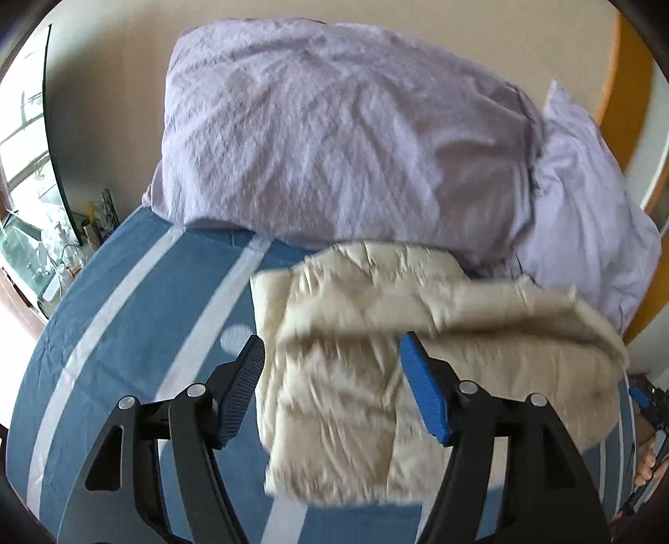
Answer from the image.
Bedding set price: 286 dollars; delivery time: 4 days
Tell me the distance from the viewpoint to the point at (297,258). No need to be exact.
Roughly 33 centimeters
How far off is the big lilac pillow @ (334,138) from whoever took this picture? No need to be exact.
Roughly 26 centimeters
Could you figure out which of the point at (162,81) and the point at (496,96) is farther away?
The point at (162,81)
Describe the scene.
A cream quilted item, possibly a puffer jacket, lies folded on a blue and white striped bed, with lilac pillows behind it. Two black gripper fingers, one with a blue pad clearly showing, reach in from the bottom. Part of a hand and another dark device are visible at the right edge, and a bright reflective panel is at the left.
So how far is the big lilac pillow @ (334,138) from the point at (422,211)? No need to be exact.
Roughly 13 centimeters
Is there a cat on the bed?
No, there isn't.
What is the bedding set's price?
286 dollars
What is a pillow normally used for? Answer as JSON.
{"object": "pillow", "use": "supporting the head while sleeping or resting"}
